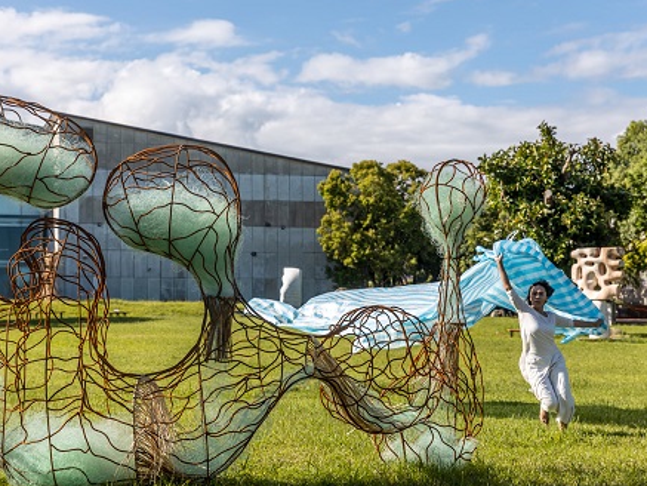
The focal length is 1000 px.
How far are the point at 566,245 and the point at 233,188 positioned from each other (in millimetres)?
26198

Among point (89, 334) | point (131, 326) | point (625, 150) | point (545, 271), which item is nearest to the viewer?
point (89, 334)

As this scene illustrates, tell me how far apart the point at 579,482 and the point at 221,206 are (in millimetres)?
3608

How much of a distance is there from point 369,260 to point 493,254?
39232mm

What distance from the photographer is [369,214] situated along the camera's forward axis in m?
50.7

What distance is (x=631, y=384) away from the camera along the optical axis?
53.5 ft

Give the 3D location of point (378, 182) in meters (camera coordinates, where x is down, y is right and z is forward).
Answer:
(-3.04, 2.77, 50.99)

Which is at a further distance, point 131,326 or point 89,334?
point 131,326

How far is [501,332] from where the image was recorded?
31.6 meters

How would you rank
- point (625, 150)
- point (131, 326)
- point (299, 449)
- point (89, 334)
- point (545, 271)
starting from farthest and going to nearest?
1. point (625, 150)
2. point (131, 326)
3. point (545, 271)
4. point (299, 449)
5. point (89, 334)

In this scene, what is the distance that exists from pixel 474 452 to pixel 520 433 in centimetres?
148

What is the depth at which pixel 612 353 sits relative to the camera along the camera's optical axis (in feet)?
77.6

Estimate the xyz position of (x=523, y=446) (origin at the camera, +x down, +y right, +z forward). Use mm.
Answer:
(1958, 1922, 9644)

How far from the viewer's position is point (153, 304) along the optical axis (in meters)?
45.6

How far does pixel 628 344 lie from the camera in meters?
27.4

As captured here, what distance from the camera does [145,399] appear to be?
284 inches

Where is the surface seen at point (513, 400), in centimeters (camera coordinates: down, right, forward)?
(214, 257, 1360)

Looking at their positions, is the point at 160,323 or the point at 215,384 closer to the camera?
the point at 215,384

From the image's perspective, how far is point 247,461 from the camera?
8.51 metres

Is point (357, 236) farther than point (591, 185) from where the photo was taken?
Yes

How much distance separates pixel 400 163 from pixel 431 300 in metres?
40.3

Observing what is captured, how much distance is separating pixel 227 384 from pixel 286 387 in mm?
431

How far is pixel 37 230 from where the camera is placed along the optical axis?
24.6ft
